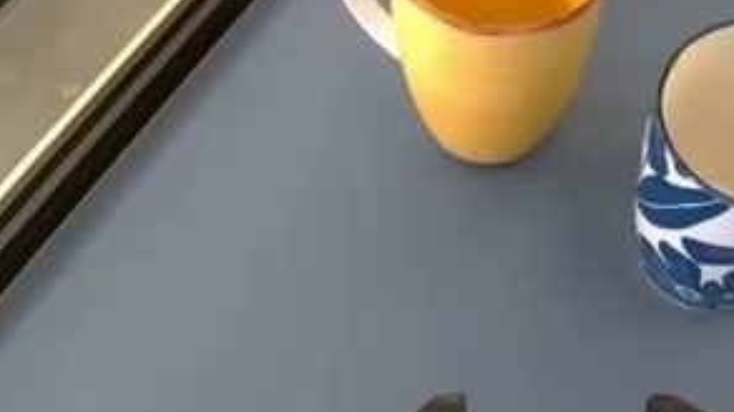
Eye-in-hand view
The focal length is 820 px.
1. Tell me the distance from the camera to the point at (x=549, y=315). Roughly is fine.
35cm
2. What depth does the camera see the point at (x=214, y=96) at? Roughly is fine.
44cm
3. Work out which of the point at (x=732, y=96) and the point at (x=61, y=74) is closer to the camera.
The point at (x=732, y=96)
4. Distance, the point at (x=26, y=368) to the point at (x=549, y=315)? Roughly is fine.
23cm
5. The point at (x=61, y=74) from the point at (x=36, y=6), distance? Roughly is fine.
18cm
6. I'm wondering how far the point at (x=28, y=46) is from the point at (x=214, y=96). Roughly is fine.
137cm
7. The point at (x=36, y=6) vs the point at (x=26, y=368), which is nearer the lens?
The point at (x=26, y=368)
